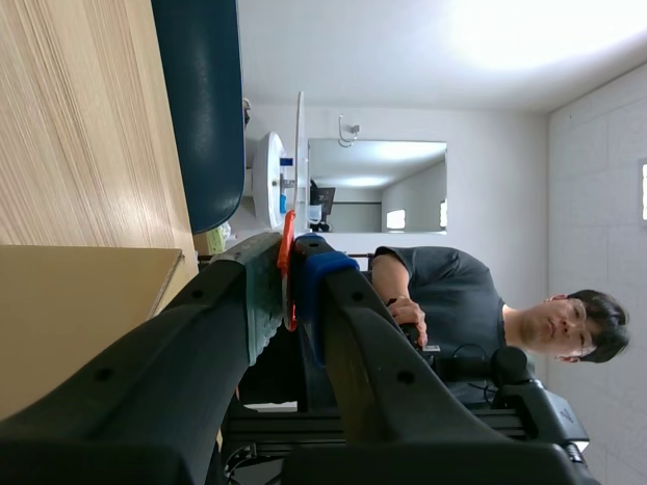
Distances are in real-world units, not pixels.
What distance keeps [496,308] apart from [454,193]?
1.763m

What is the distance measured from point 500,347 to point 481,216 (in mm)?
1815

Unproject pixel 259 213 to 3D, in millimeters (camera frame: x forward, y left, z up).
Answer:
(2470, 385, 176)

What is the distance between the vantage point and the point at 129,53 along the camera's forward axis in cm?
37.2

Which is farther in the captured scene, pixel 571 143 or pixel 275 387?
pixel 571 143

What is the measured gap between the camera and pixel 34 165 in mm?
247

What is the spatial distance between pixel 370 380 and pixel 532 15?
81.71 inches

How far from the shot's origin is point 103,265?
0.198m

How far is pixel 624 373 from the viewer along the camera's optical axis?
6.999ft

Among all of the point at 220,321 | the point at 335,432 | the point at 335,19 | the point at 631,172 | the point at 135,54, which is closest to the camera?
the point at 220,321

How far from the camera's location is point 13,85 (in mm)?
227

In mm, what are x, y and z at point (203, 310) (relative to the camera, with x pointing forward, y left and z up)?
(82, 24, -14)

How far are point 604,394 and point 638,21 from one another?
1917 millimetres

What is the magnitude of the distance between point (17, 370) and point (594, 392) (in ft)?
9.491

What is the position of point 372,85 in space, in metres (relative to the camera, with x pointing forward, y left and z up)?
(2.417, -0.296, 0.941)

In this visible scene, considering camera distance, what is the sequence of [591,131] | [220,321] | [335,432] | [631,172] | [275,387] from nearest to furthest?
1. [220,321]
2. [335,432]
3. [275,387]
4. [631,172]
5. [591,131]

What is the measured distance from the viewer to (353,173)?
308.9 centimetres

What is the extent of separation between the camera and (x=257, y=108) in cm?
271.8

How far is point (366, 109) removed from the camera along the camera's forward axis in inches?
107.90

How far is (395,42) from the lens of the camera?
1921 mm

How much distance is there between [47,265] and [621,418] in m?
2.787

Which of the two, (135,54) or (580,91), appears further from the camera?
(580,91)

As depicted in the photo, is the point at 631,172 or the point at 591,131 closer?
the point at 631,172
